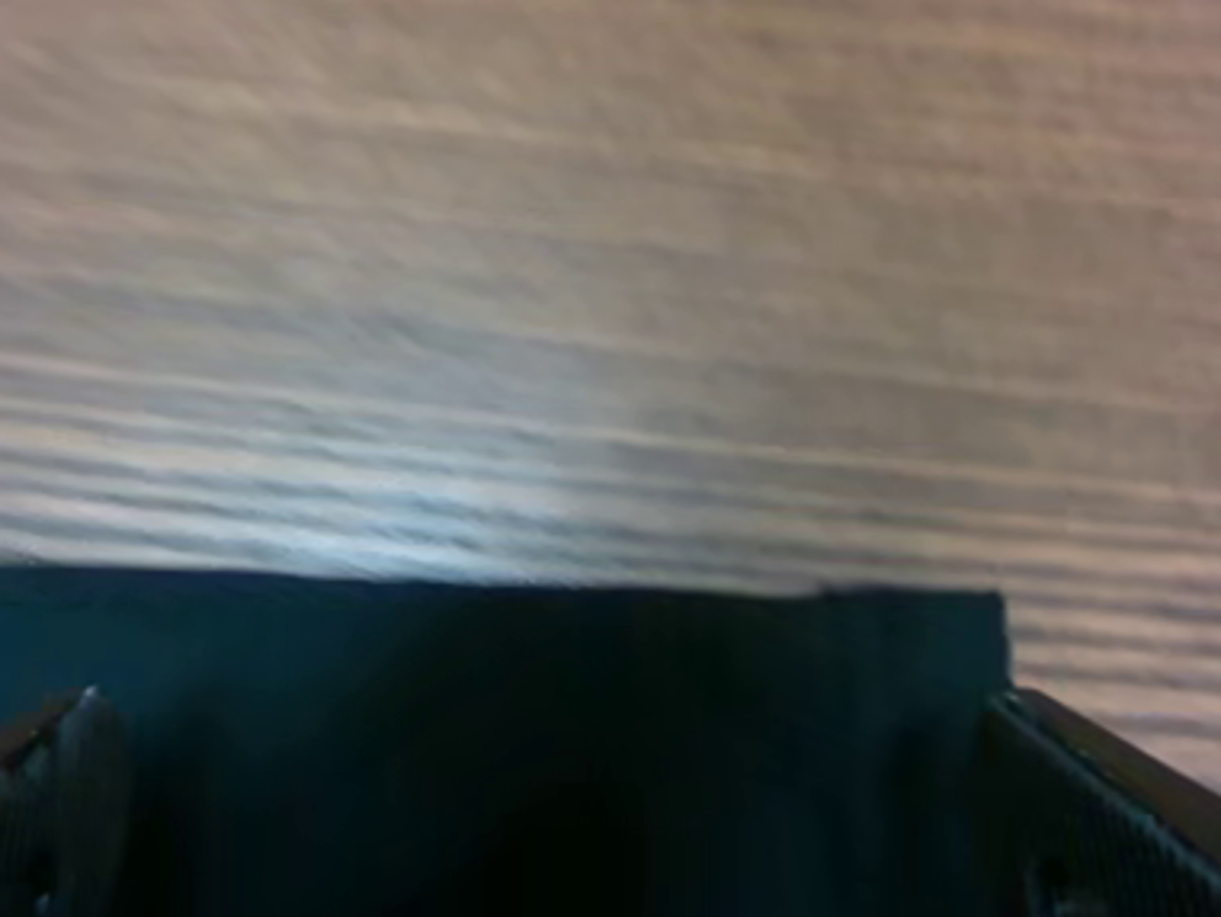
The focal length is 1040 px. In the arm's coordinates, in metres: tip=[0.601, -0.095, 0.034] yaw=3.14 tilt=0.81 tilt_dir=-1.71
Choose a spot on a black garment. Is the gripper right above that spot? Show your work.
Black garment: at (450, 761)
Spot straight below the gripper: (507, 749)
Gap right in the image ≈ -0.007 m
Gap up in the image ≈ -0.001 m
Image right, in the arm's axes = (cos(yaw), sin(yaw)) = (cos(3.14), sin(3.14)) = (-1.000, 0.002)
Image up, in the arm's axes = (-sin(yaw), cos(yaw)) = (-0.002, -1.000)
Move = gap right · image right + gap up · image up = -0.007 · (-1.000, 0.002) + (-0.001) · (-0.002, -1.000) = (0.007, 0.001) m
New position = tip + move = (0.601, -0.095) + (0.007, 0.001) = (0.608, -0.094) m
Length of the move = √(0.007² + 0.001²) = 0.007 m
Lined up (within 0.02 m)? 0.007 < 0.02, so yes
